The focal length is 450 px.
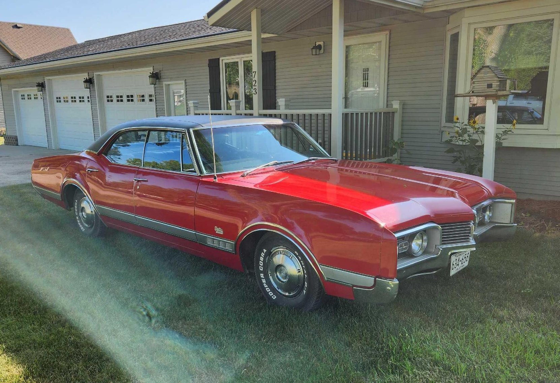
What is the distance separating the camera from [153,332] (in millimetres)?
3189

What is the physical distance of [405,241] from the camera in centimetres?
296

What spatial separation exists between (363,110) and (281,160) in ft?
12.2

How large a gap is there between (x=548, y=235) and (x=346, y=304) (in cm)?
316

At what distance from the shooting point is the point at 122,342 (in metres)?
3.07

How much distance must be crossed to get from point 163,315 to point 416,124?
6557mm

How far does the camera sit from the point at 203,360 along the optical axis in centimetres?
284

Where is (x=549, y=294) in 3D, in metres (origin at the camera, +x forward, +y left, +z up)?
(3.68, -2.20, -0.84)

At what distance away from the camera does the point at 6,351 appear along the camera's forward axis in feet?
9.80

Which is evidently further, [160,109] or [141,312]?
[160,109]

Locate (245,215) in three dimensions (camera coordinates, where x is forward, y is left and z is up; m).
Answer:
(3.47, 0.27, -0.18)

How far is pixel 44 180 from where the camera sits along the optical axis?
5906 mm

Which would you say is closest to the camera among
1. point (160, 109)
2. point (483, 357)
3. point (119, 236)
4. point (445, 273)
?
point (483, 357)

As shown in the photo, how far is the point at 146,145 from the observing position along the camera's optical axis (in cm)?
454

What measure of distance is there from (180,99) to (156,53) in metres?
1.78

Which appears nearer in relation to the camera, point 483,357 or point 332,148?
point 483,357

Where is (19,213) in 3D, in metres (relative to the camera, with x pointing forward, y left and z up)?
(6.77, 3.92, -0.32)

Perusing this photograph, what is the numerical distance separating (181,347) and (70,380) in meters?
0.68

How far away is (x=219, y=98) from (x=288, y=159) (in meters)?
8.41

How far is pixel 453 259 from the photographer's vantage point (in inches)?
127

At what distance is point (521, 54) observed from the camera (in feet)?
22.9

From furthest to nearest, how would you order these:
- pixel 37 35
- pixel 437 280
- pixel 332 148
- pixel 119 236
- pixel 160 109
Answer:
pixel 37 35 > pixel 160 109 > pixel 332 148 > pixel 119 236 > pixel 437 280

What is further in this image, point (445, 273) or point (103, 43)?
point (103, 43)
